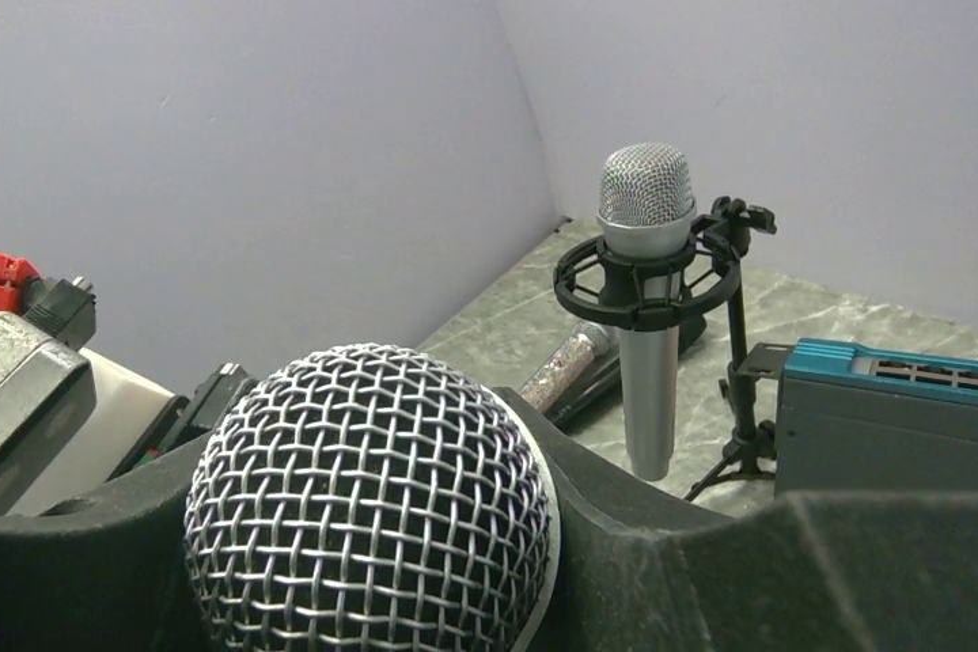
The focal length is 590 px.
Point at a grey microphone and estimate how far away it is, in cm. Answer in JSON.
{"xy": [371, 505], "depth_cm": 7.0}
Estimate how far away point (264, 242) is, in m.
0.747
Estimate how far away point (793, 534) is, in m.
0.034
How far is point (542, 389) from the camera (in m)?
0.678
